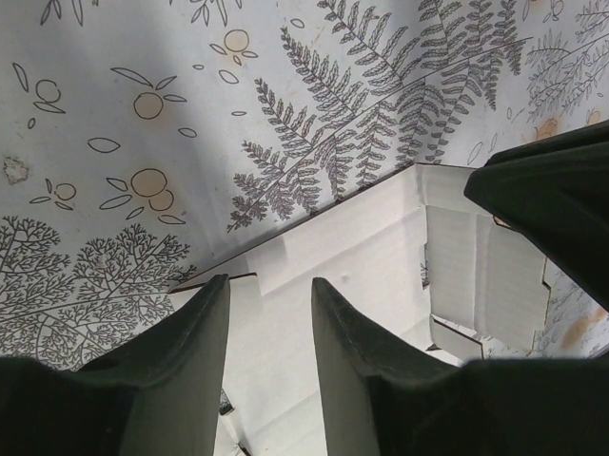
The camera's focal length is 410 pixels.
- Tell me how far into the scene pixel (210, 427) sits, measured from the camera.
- Approx. 10.5 centimetres.
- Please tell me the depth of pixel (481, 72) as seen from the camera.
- Approx. 18.7 centimetres.
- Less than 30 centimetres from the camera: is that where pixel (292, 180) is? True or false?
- True.
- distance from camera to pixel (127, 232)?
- Approx. 13.2 centimetres.
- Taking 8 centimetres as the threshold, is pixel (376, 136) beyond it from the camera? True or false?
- True.
